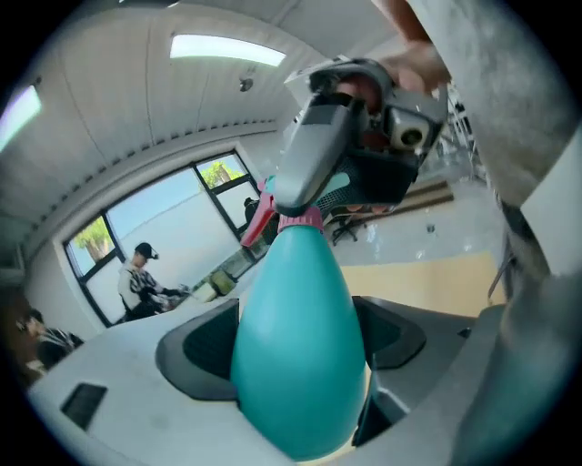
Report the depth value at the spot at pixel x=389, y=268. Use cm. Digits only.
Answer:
37.7
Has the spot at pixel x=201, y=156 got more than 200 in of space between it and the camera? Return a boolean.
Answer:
false
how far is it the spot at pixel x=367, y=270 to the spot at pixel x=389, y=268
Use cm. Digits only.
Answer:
7.3
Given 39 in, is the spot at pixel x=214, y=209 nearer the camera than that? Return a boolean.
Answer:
false
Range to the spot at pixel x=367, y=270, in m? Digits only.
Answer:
0.427
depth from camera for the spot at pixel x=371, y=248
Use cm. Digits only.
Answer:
200.7
